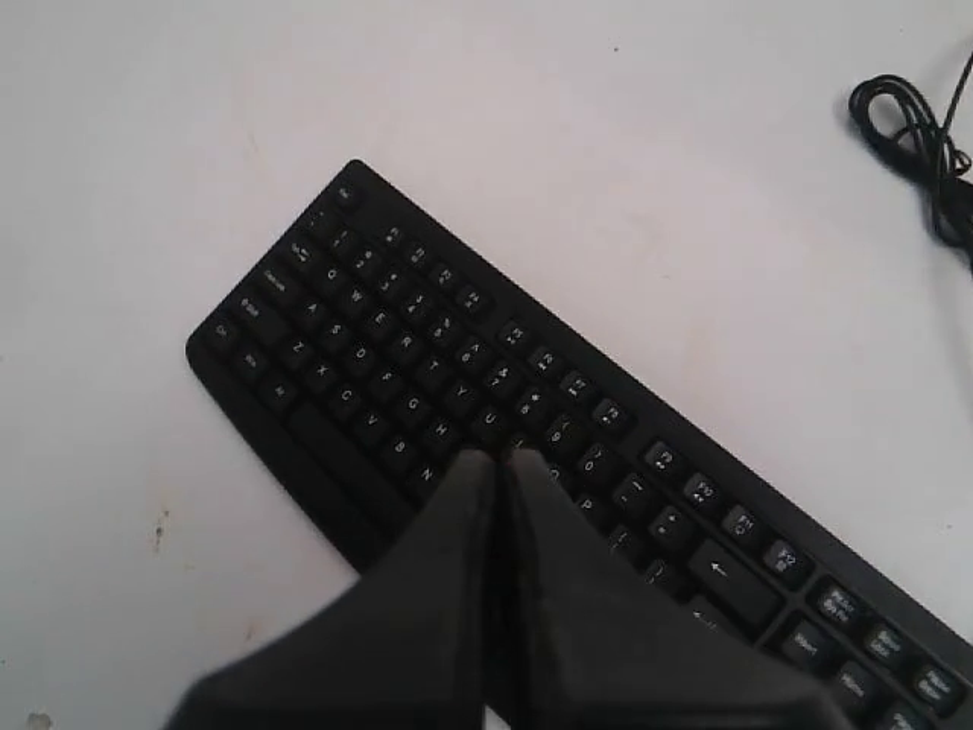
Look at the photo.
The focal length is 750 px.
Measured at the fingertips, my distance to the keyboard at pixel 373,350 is 24.5 centimetres.
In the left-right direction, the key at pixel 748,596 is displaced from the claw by 9.9 centimetres to the right.
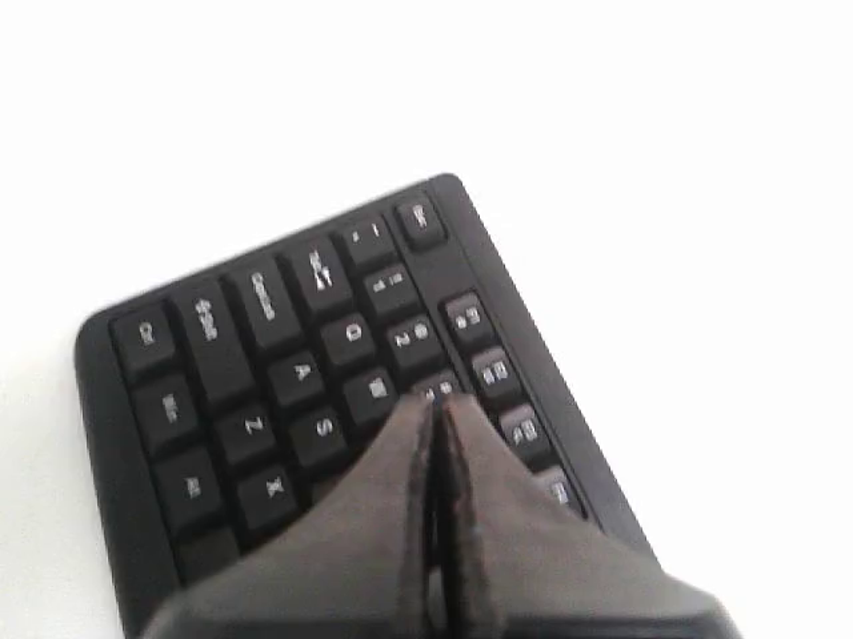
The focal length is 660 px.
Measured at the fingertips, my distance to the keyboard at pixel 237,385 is 10.0 centimetres.
